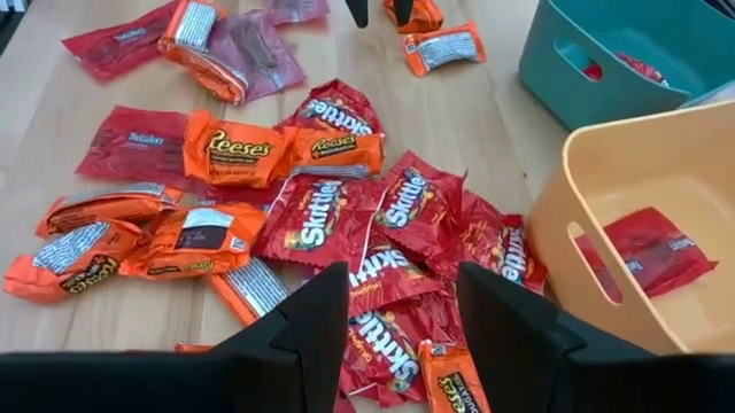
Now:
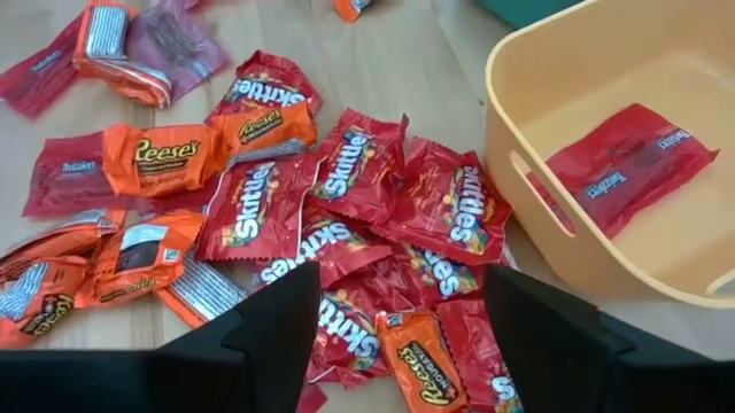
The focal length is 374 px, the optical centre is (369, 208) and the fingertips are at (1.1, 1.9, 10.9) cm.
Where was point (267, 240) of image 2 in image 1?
[331, 250]
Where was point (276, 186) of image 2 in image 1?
[344, 203]
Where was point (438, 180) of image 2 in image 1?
[487, 233]
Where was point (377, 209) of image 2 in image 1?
[432, 246]
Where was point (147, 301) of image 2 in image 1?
[190, 282]
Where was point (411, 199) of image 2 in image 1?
[462, 243]
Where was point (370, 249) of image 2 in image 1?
[423, 280]
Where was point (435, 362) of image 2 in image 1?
[473, 396]
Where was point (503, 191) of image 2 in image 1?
[544, 254]
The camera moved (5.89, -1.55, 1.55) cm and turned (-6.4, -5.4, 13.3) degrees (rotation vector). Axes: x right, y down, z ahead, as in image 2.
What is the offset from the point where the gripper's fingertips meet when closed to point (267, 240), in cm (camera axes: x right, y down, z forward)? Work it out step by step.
Same point in image 1: (331, 250)
Lens distortion: small
Corrected for the turn = (331, 250) rotated by (6.4, 5.4, -13.3) degrees = (372, 212)
Parallax in x = 372 - 267 = 105 px
Pixels from centre = 372 - 369 = 3 px
Depth = (focal length * move right - pixels from centre * move ahead) / parallax = (374 * 5.89 - 3 * 1.55) / 105 = (2202.86 - 4.65) / 105 = 2198.21 / 105 = 20.9 cm
Right of the camera = (x - centre x) * depth / focal length = (267 - 369) * 20.9 / 374 = -5.7 cm
Down from the camera = (y - centre y) * depth / focal length = (240 - 208) * 20.9 / 374 = 1.8 cm
Offset = (right, down, depth) - fingertips = (-5.7, 1.8, 20.9) - (1.1, 1.9, 10.9) = (-6.8, -0.1, 10.0) cm
Would closing now pinch that exact spot? no
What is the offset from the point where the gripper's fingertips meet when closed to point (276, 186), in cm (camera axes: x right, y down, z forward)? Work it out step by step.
Same point in image 1: (344, 203)
Lens distortion: small
Corrected for the turn = (344, 203) rotated by (6.4, 5.4, -13.3) degrees = (374, 163)
Parallax in x = 374 - 276 = 98 px
Pixels from centre = 374 - 369 = 5 px
Depth = (focal length * move right - pixels from centre * move ahead) / parallax = (374 * 5.89 - 5 * 1.55) / 98 = (2202.86 - 7.75) / 98 = 2195.11 / 98 = 22.4 cm
Right of the camera = (x - centre x) * depth / focal length = (276 - 369) * 22.4 / 374 = -5.6 cm
Down from the camera = (y - centre y) * depth / focal length = (186 - 208) * 22.4 / 374 = -1.3 cm
Offset = (right, down, depth) - fingertips = (-5.6, -1.3, 22.4) - (1.1, 1.9, 10.9) = (-6.7, -3.2, 11.5) cm
Would closing now pinch that exact spot? no
